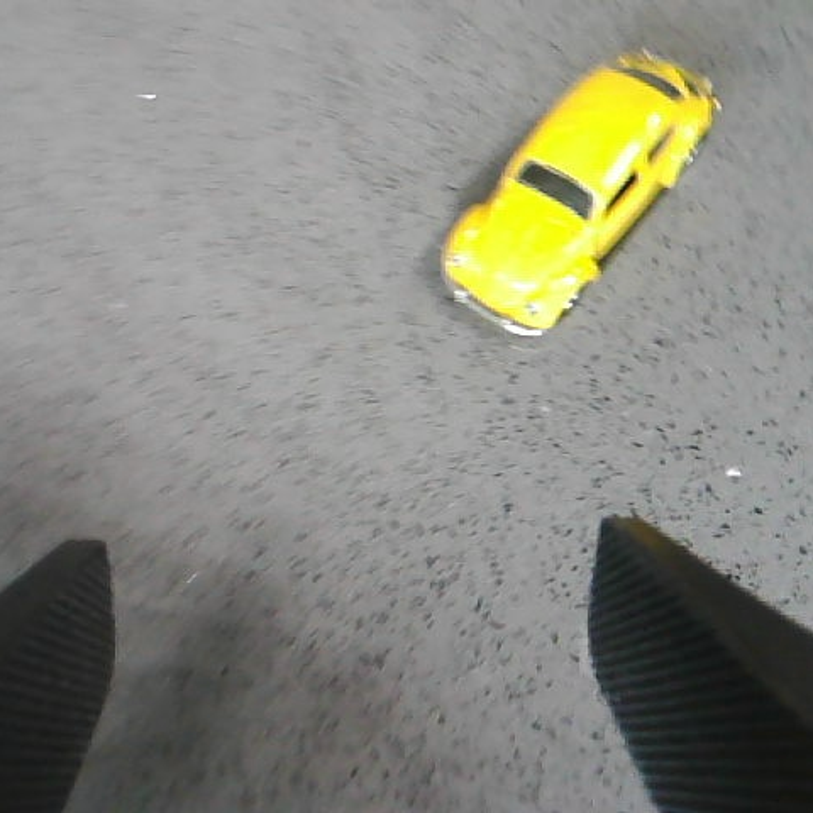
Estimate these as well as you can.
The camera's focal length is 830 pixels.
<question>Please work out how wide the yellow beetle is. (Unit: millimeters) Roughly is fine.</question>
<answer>46</answer>
